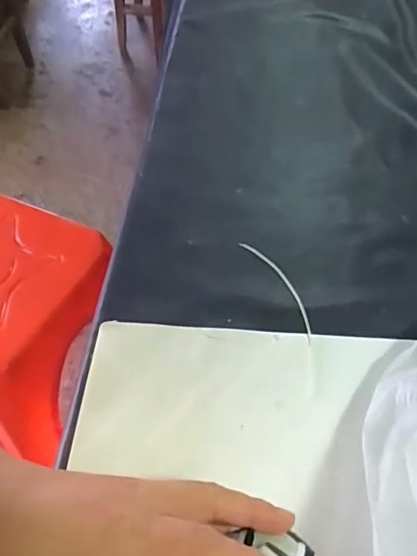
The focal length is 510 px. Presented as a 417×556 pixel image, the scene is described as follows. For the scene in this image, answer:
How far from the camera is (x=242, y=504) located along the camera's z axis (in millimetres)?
287

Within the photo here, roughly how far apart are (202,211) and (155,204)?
0.155 feet

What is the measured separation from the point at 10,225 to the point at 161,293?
1.575 feet

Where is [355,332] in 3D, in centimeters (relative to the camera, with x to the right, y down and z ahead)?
(12.0, 4.5, 41.1)

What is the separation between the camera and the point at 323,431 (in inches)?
14.09

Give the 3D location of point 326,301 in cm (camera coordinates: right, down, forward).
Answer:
(10.2, 2.0, 43.5)

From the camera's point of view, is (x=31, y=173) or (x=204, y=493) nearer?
(x=204, y=493)

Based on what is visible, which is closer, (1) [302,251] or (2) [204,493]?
(2) [204,493]

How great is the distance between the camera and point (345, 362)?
39.5 cm

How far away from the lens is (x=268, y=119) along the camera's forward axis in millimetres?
604

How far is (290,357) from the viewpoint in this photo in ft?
1.300

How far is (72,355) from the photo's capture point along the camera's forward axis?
125.6cm

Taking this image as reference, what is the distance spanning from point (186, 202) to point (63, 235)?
0.351 meters

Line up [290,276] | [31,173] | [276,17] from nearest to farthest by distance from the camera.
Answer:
1. [290,276]
2. [276,17]
3. [31,173]

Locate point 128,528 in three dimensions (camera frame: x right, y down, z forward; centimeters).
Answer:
(-3.9, 12.1, 25.0)

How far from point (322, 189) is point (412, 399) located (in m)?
0.276

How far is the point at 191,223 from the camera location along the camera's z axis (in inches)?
19.32

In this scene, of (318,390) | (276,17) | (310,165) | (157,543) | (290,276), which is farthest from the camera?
(276,17)

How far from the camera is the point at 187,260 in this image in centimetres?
46.4

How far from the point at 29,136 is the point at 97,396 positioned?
157.4cm

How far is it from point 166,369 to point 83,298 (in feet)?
1.307

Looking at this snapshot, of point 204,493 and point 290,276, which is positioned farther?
point 290,276

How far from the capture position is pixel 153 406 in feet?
1.213
